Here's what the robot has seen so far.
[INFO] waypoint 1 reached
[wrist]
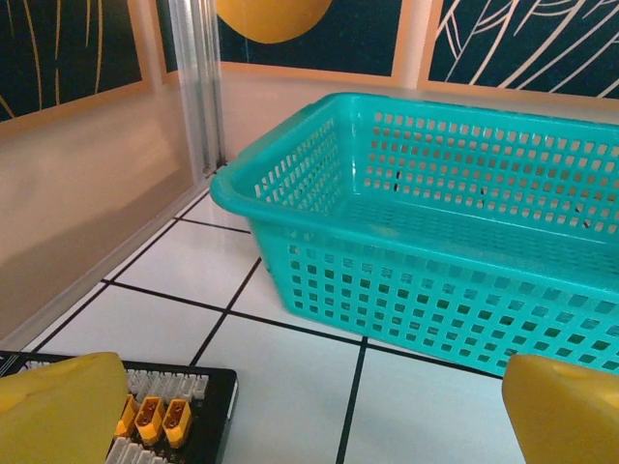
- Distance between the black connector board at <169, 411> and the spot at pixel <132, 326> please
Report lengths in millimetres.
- 95 mm
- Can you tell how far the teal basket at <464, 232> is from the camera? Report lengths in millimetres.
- 368 mm
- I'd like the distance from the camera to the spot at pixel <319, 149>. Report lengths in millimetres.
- 343 mm
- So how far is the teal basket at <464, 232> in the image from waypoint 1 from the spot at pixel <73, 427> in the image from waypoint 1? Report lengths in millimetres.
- 356 mm
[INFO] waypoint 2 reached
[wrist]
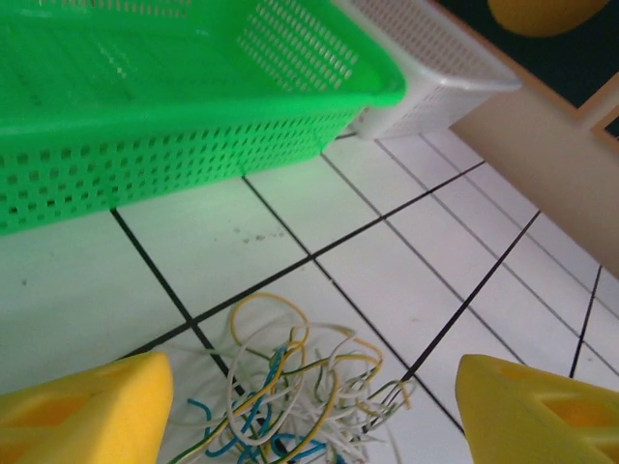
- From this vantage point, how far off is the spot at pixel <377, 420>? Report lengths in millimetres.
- 212 mm
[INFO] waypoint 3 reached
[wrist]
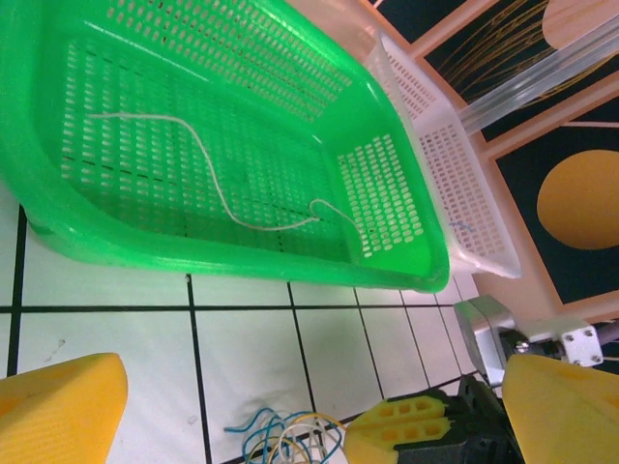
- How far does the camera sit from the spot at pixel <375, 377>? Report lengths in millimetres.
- 379 mm
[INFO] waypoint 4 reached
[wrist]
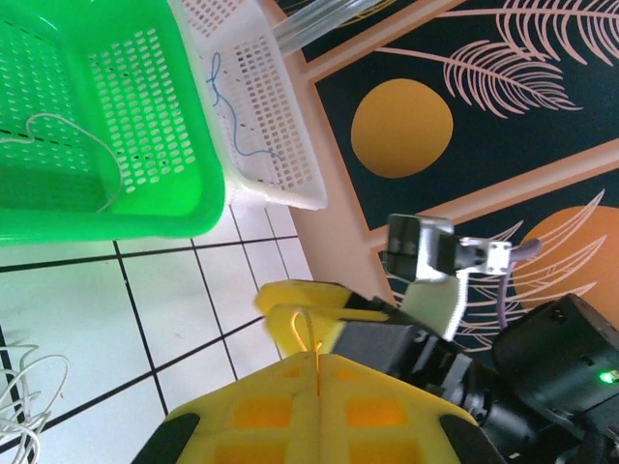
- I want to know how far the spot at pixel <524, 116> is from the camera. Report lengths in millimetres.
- 614 mm
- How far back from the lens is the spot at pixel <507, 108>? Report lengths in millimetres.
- 623 mm
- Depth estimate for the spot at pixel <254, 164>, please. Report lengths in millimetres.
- 575 mm
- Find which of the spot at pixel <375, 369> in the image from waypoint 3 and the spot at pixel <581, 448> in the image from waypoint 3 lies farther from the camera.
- the spot at pixel <375, 369> in the image from waypoint 3
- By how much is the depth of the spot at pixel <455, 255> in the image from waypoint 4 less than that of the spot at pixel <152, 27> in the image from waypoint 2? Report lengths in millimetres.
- 137 mm
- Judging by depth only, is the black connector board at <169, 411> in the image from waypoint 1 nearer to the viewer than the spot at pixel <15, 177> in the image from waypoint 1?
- yes
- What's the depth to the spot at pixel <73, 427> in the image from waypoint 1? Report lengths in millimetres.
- 75 mm
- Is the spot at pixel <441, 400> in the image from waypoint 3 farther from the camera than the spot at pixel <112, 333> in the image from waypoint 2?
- yes
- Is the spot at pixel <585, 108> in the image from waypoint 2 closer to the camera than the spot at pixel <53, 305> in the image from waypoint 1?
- no
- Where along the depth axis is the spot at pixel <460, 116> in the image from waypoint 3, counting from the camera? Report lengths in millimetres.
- 809 mm
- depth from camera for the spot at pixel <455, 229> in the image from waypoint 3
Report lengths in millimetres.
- 637 mm
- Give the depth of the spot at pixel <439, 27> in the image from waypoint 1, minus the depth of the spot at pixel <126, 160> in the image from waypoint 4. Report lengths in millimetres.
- 74 mm
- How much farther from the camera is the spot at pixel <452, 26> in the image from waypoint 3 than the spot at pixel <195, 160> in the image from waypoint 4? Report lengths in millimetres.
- 280 mm
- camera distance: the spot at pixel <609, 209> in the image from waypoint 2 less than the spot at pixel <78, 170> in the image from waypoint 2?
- no
